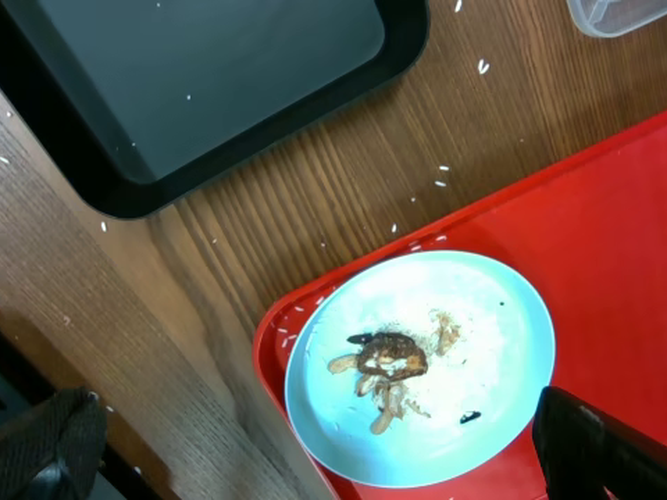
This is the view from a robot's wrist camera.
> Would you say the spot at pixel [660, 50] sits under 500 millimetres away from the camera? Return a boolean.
True
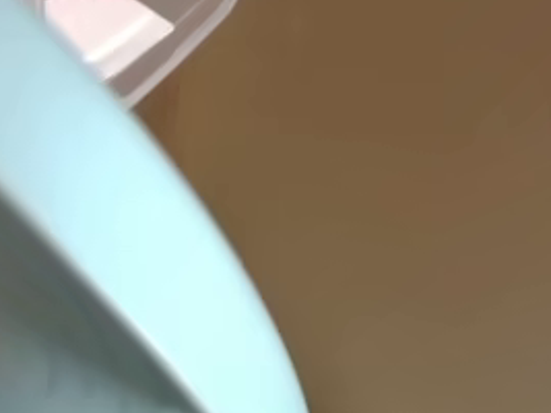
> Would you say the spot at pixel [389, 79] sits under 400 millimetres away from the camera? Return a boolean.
False
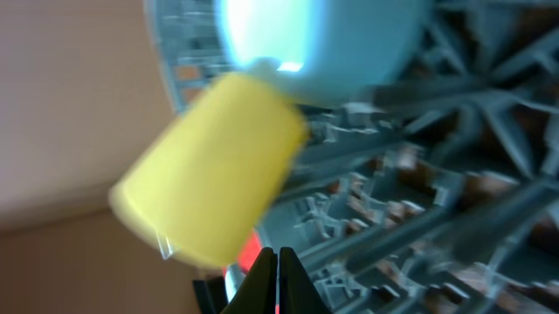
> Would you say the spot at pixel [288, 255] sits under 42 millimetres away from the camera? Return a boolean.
False
